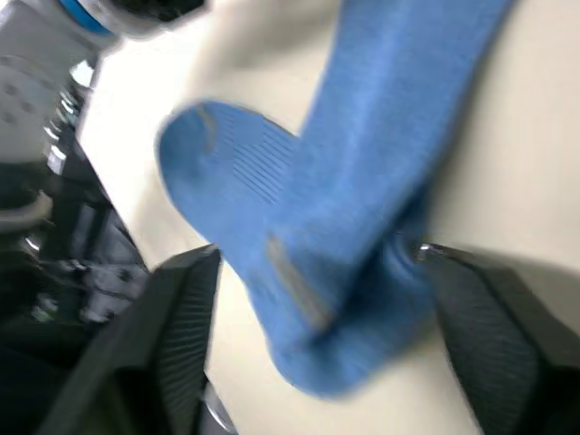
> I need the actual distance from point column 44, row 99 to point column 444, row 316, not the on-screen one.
About 26.0 cm, straight-line.
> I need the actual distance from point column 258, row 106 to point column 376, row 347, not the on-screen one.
About 14.6 cm, straight-line.
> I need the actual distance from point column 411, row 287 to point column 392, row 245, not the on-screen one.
About 1.3 cm, straight-line.
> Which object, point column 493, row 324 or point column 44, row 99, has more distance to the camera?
Point column 44, row 99 is the farther one.
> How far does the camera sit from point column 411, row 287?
Its depth is about 10.1 cm.
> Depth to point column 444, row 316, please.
Roughly 8.9 cm.
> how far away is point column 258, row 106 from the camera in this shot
Around 20.4 cm.
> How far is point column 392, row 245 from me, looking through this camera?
The camera is 10.6 cm from point column 392, row 245.
